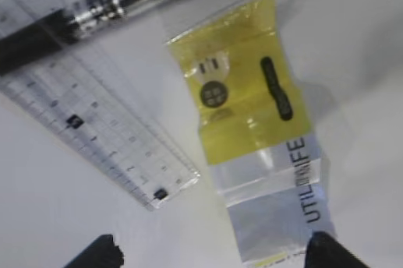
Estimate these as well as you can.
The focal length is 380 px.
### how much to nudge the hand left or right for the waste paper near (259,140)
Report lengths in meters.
0.018 meters right

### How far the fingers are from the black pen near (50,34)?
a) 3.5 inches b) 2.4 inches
a)

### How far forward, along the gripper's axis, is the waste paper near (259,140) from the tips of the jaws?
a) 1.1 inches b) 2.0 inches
a)

